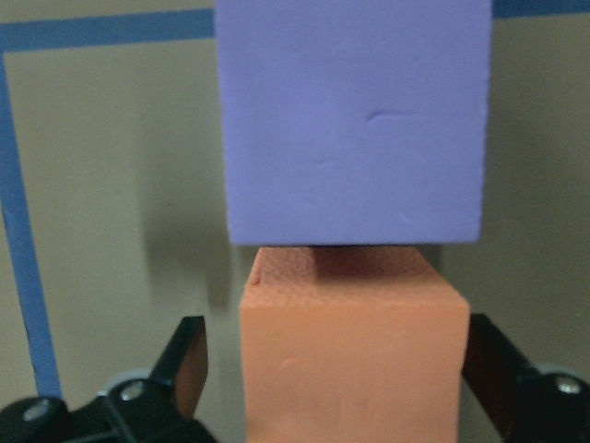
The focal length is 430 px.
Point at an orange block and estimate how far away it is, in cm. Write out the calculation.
Position in the image: (350, 350)
Edge pixels: (241, 345), (466, 345)
Span in pixels = 466 - 241 = 225 px
Physical span ≈ 5.7 cm
Depth = focal length * physical span / span in pixels = 430 * 5.7 / 225 = 10.9 cm
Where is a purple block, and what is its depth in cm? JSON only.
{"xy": [355, 120], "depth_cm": 10.1}
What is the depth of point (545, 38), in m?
0.155
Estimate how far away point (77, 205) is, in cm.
16.7
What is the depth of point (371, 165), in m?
0.103
